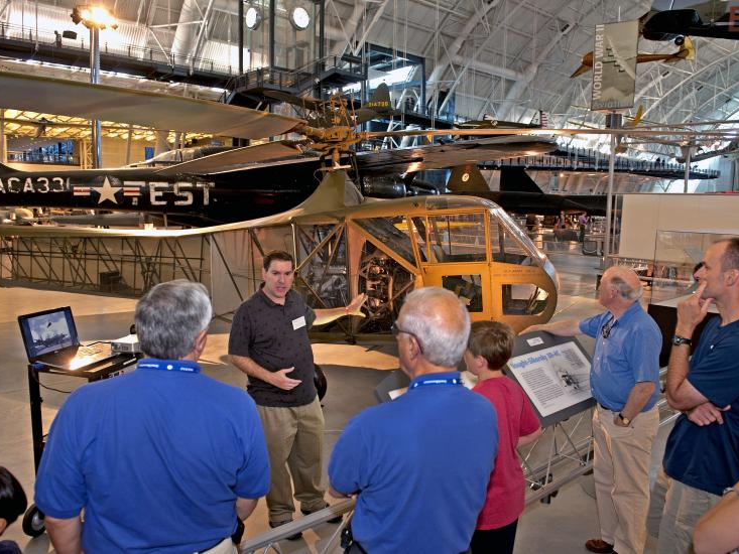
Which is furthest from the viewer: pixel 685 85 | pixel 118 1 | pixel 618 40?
pixel 685 85

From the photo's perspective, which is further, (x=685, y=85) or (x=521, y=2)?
(x=685, y=85)

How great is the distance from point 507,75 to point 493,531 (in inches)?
1561

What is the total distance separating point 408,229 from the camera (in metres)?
6.17

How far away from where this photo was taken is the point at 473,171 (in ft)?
58.0

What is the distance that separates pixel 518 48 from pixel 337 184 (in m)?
35.6

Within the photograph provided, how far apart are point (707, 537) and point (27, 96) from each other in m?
5.08

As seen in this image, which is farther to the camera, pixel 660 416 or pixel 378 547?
pixel 660 416

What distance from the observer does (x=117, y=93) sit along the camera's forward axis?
4399 millimetres

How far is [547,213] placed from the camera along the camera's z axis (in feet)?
61.0

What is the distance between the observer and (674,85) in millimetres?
48685

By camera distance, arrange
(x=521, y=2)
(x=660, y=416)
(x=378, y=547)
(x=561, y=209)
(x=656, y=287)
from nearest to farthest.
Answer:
(x=378, y=547) < (x=660, y=416) < (x=656, y=287) < (x=561, y=209) < (x=521, y=2)

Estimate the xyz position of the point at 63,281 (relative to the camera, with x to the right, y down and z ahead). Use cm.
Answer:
(-456, 7, 830)

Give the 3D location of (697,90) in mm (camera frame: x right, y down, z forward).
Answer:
(30940, -17655, 51031)

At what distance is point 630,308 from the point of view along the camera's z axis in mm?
2990

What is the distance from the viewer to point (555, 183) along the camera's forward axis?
49192 mm

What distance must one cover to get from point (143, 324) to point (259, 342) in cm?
175

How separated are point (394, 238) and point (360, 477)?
16.1 ft

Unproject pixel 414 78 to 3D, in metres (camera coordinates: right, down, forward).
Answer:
(2.84, -12.42, 34.19)

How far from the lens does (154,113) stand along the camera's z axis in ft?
16.1

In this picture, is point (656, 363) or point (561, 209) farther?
point (561, 209)

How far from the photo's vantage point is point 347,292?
6572 mm

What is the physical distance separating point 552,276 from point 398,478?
4.71 meters
